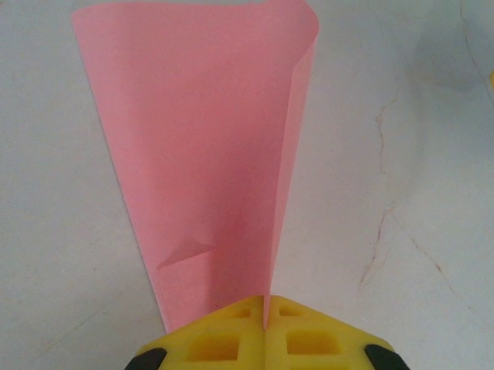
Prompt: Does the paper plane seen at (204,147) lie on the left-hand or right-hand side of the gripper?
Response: left

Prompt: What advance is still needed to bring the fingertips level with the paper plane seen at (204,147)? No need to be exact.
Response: 2 inches

